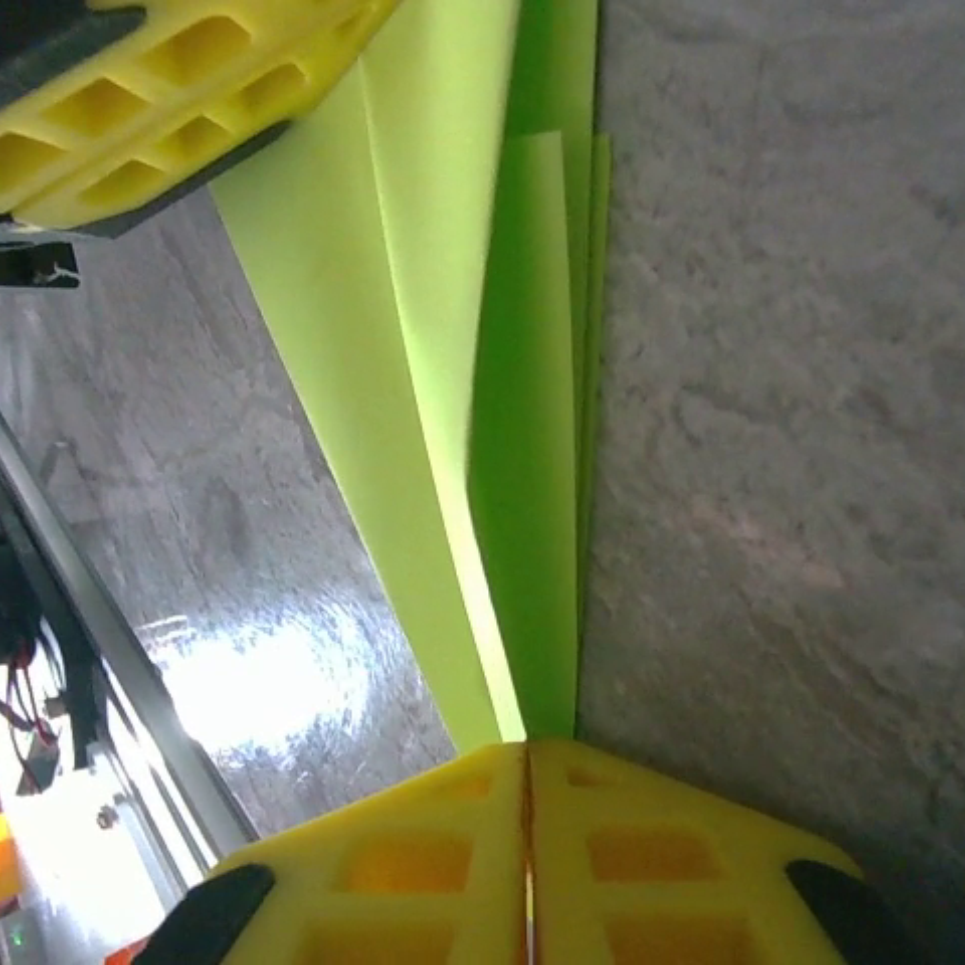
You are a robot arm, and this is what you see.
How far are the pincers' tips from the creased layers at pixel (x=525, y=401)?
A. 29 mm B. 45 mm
B.
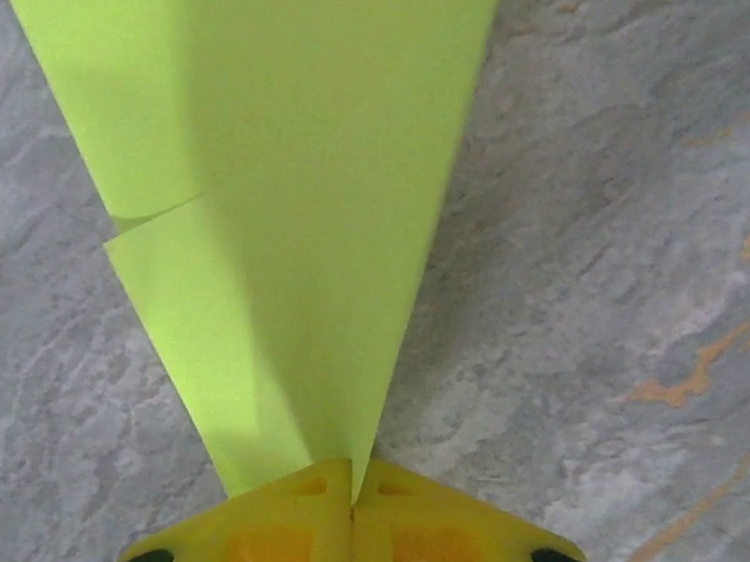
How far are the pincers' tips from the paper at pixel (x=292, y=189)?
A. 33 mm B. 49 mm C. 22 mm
B.
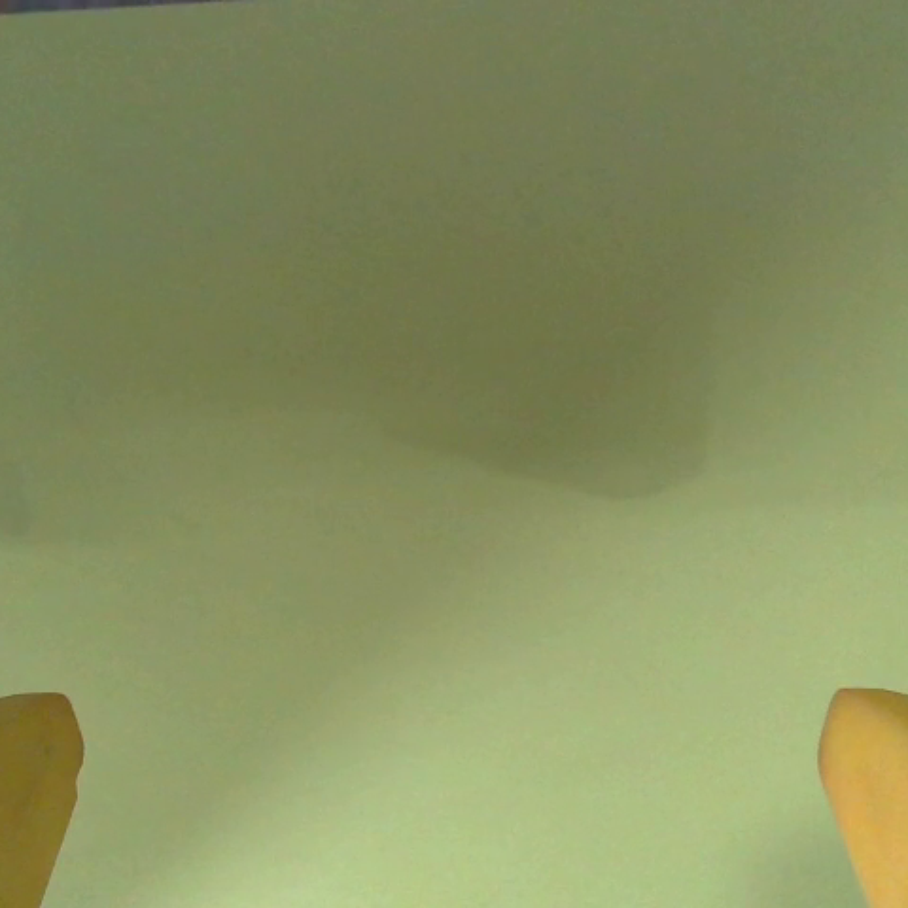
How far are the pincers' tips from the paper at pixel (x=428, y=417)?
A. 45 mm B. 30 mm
A.
